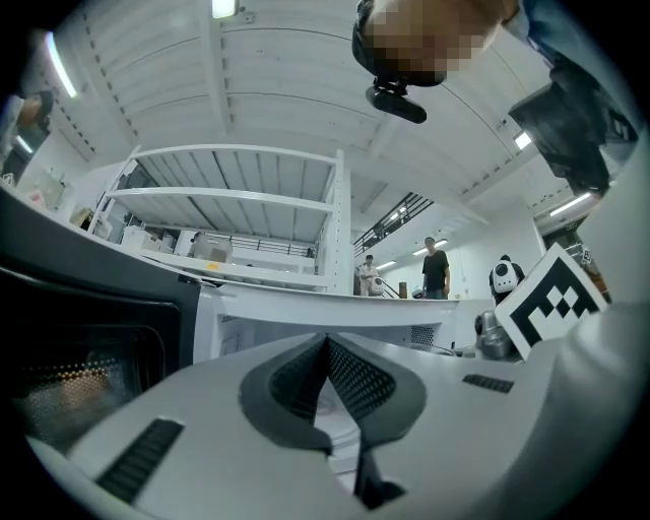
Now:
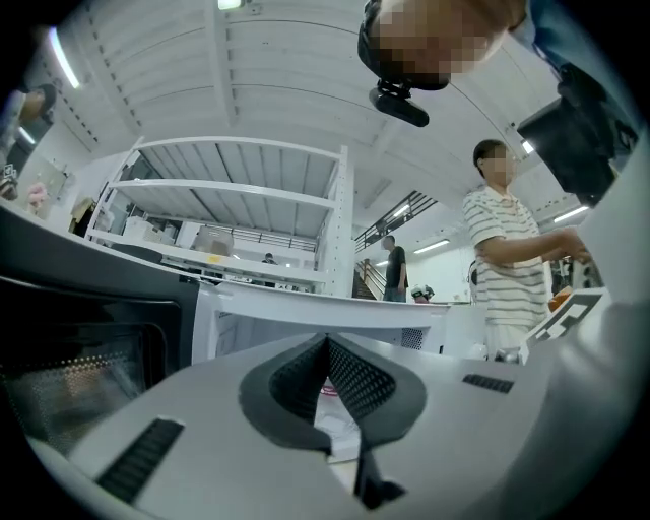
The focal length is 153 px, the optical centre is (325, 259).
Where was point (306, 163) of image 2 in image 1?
[302, 168]
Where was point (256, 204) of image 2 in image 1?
[254, 210]
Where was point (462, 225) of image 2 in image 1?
[459, 225]
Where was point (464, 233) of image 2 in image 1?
[462, 232]
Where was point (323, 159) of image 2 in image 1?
[319, 164]
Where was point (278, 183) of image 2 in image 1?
[276, 189]
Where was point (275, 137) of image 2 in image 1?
[271, 144]
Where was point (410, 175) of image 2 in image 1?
[406, 177]
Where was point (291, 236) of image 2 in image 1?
[290, 242]
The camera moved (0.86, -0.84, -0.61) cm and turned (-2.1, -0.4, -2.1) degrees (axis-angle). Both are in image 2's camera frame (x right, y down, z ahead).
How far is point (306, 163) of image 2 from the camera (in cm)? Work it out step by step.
Match in image 1: (302, 168)
Lens distortion: too large to triangulate
Estimated depth ≈ 101.8 cm
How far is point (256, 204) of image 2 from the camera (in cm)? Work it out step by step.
Match in image 1: (254, 210)
Lens distortion: small
Without the rotation = (254, 210) rotated by (2.1, 0.4, 2.1) degrees = (256, 201)
Shift in y = 201 - 204 = -3 px, too small to triangulate
Estimated depth ≈ 91.4 cm
